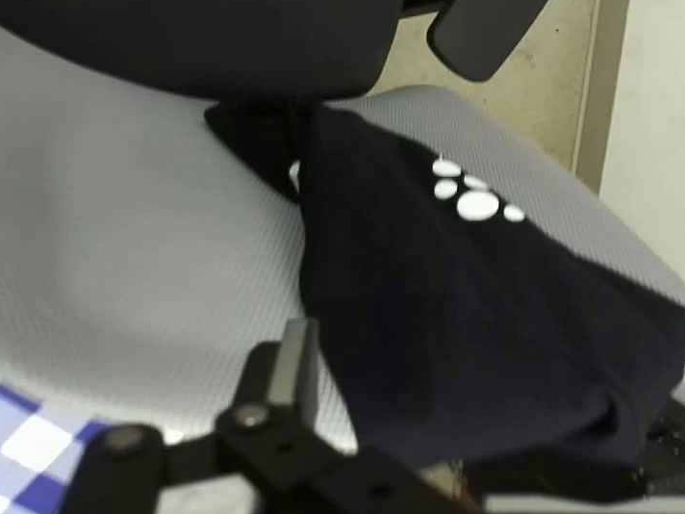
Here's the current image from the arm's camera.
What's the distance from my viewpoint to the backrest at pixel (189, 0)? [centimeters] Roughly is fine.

82 cm

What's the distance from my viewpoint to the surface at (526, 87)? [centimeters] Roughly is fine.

180 cm

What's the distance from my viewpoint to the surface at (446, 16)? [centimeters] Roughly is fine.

79 cm

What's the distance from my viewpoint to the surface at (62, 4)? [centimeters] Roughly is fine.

77 cm

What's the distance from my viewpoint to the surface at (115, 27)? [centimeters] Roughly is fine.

79 cm

